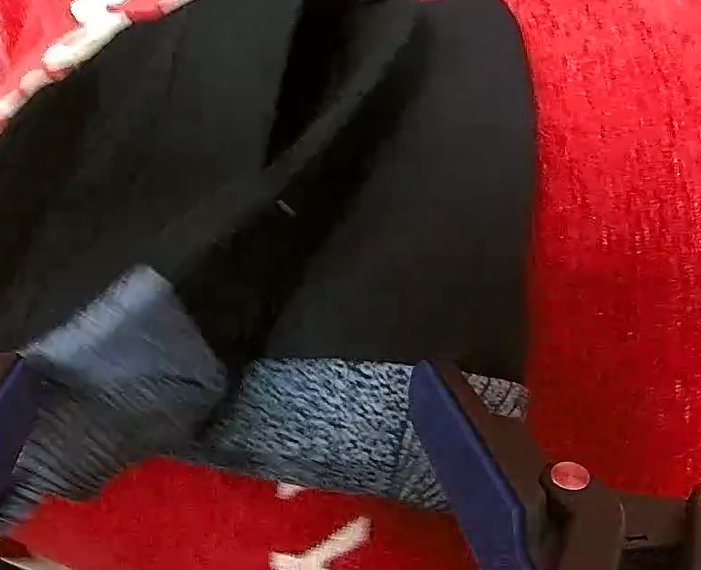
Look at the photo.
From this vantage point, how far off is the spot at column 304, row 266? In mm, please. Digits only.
164
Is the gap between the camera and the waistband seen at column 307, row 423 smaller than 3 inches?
No
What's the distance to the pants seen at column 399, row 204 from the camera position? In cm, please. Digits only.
16.4
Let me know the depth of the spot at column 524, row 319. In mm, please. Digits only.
148
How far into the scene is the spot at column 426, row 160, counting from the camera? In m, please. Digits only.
0.168
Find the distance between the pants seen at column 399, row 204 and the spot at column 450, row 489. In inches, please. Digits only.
3.5
